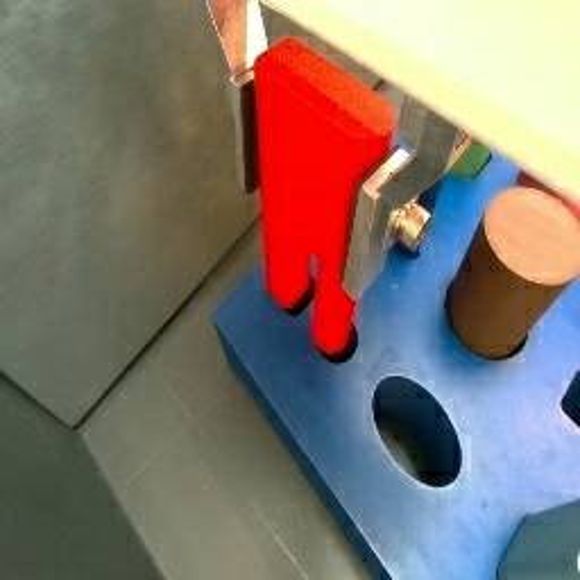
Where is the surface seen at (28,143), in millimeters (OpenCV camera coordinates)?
(-151, -66, 208)

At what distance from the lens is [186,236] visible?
25.7 centimetres

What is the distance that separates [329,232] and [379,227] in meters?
0.026

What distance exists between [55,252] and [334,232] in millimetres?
180

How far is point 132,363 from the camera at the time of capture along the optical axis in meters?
0.249

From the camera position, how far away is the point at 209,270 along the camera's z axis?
0.879 feet

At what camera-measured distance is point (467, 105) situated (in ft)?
0.216

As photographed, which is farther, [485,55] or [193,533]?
[193,533]

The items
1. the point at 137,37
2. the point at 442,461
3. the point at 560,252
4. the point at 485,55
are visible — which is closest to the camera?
the point at 485,55

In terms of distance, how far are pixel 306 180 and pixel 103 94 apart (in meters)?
0.170

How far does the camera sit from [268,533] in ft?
0.656

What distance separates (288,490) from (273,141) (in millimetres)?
150

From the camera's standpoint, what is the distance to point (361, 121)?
0.358ft

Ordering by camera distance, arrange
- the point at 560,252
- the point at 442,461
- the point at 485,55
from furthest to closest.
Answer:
the point at 442,461 > the point at 560,252 > the point at 485,55

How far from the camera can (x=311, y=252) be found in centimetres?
14.9

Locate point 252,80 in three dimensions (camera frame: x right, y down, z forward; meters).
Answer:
(-0.012, -0.060, 0.134)

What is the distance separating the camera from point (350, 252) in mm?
126

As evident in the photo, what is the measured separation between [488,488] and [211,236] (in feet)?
0.678

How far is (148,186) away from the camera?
242mm

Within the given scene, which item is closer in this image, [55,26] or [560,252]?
[560,252]

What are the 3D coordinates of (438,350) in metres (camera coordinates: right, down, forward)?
(0.081, 0.023, 0.185)

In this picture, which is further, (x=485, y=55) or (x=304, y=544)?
(x=304, y=544)

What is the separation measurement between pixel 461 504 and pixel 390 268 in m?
0.097
